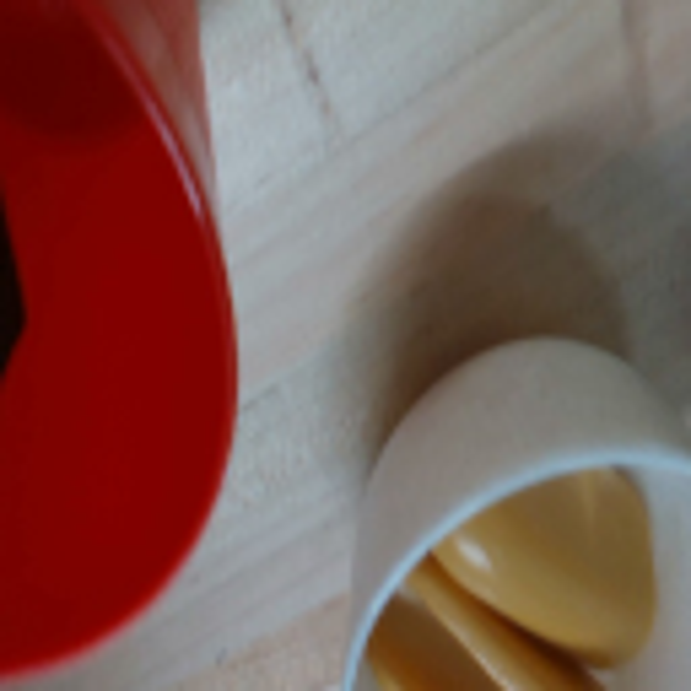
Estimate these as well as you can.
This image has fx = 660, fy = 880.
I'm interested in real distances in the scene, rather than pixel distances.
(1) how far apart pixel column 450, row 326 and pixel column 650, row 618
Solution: Approximately 3.4 inches.
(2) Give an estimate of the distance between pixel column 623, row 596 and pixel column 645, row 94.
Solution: Approximately 4.0 inches.
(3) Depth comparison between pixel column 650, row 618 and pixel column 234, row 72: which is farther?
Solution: Pixel column 650, row 618.
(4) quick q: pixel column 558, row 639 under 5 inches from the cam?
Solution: No.
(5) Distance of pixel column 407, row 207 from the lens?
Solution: Approximately 6.6 inches.
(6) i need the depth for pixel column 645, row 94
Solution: Approximately 6.3 inches.
